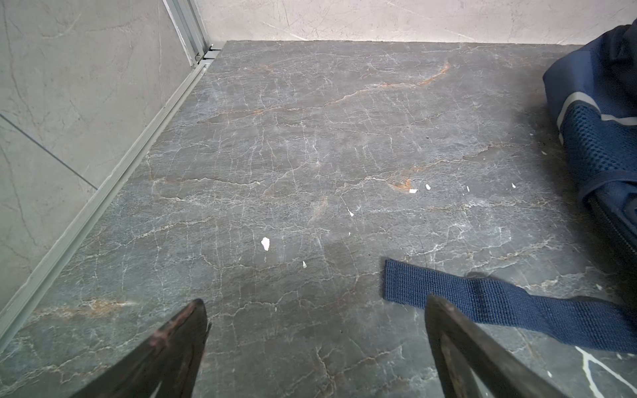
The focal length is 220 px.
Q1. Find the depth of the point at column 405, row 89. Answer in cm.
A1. 27.9 centimeters

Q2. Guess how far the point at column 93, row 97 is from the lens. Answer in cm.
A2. 26.2 centimeters

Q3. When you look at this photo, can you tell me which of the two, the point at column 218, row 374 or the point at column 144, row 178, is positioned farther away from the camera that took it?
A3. The point at column 144, row 178

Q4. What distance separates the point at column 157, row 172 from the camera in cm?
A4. 22.1 centimeters

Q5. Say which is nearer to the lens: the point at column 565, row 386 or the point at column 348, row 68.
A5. The point at column 565, row 386

